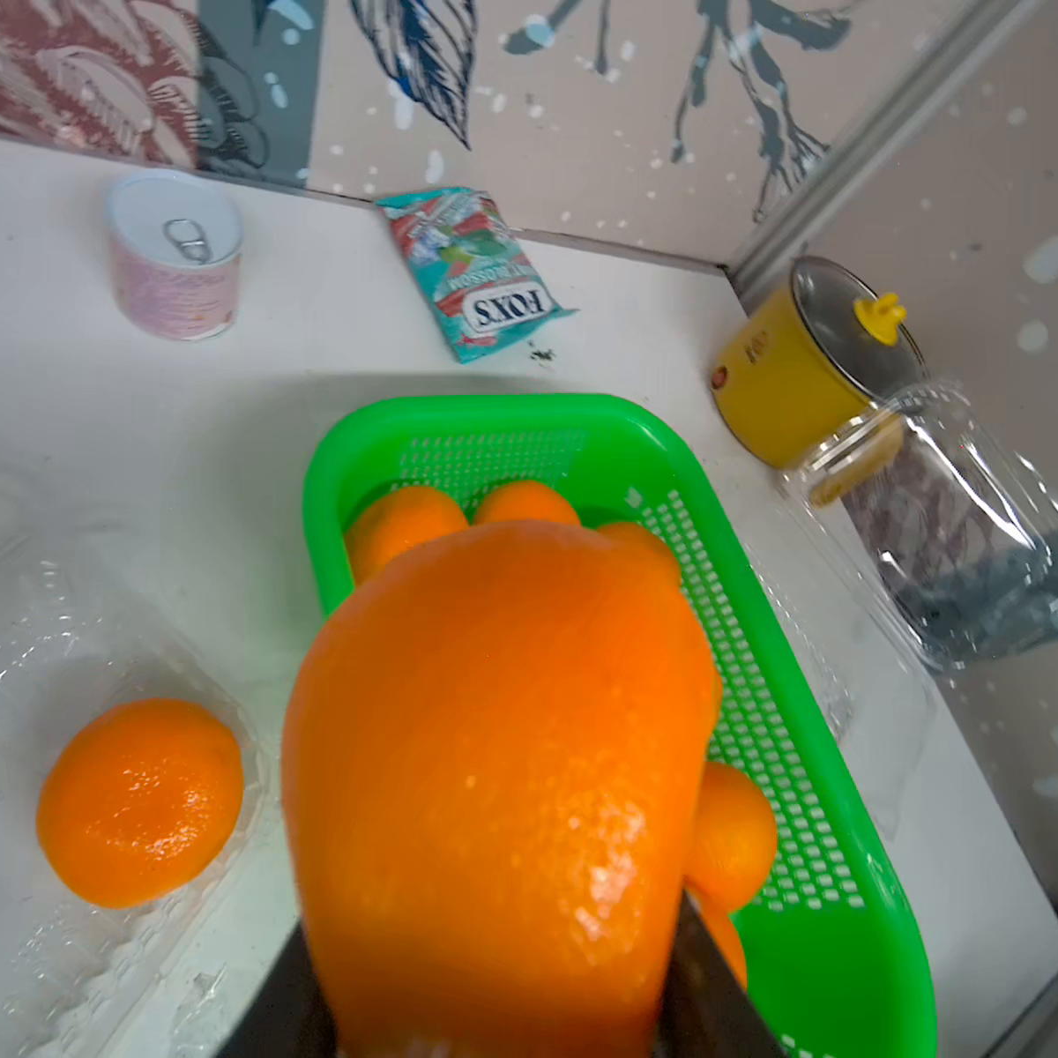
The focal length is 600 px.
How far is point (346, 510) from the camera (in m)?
0.310
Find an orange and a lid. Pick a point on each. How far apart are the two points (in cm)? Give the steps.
Orange: at (142, 791), depth ~ 23.1 cm
Lid: at (882, 365), depth ~ 52.8 cm
Difference across the image ~ 53.2 cm
Depth difference = 52.8 - 23.1 = 29.7 cm
Distance = sqrt(difference across the image**2 + depth difference**2) = sqrt(53.2**2 + 29.7**2) = 60.9 cm
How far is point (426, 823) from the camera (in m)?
0.064
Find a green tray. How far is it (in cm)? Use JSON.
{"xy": [842, 986], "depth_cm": 32.3}
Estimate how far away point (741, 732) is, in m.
0.377
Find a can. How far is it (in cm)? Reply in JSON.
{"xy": [172, 214], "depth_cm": 35.6}
